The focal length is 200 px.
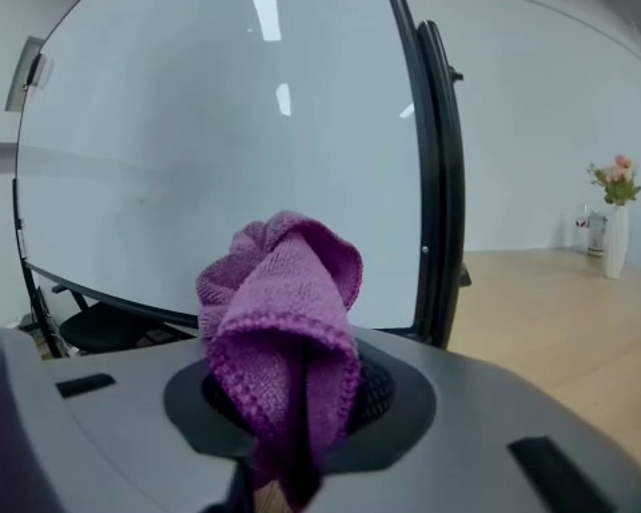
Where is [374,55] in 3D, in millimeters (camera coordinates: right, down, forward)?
(58, -189, 135)

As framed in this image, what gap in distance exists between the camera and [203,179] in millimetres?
181

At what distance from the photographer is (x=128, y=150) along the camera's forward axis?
0.574 ft

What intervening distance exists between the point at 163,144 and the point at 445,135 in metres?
0.300

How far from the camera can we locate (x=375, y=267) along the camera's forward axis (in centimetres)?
19.1

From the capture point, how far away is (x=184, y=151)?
17.3 cm

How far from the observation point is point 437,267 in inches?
7.08

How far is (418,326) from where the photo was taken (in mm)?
203

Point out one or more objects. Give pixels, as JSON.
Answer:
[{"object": "cloth", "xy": [286, 319]}]

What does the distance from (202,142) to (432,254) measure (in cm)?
25.9

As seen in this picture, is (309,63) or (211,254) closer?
(309,63)

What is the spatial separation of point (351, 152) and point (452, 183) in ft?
0.306

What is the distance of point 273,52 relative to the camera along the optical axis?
0.455 ft

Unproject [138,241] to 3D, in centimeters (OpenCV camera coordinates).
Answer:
(-24.4, -1.3, 20.8)

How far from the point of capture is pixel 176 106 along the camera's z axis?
15.8 centimetres

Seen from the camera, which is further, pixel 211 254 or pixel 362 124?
pixel 211 254

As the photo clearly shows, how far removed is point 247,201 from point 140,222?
0.163 metres

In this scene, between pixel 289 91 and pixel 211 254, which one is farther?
pixel 211 254
